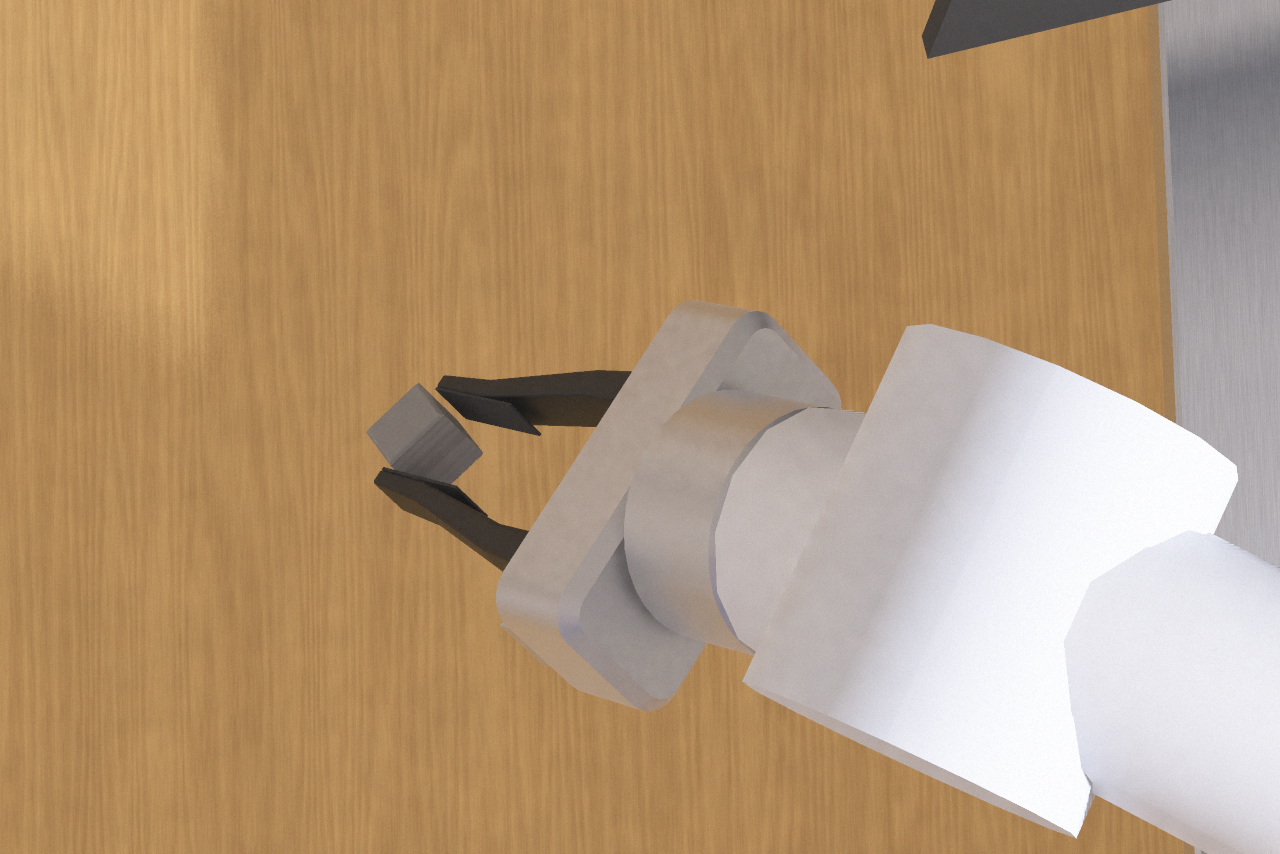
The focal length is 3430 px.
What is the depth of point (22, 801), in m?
1.888
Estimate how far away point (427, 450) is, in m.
1.102
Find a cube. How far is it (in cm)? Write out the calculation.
Position in the image: (424, 438)
Opposite edges: (391, 408), (457, 478)
Size in the image = √((457 - 391)² + (478 - 408)²) = 96 px
True size ≈ 3.1 cm
Distance = focal length × true size / size in the image = 3430 × 3.1 / 96 = 110.8 cm
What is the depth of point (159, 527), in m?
1.903
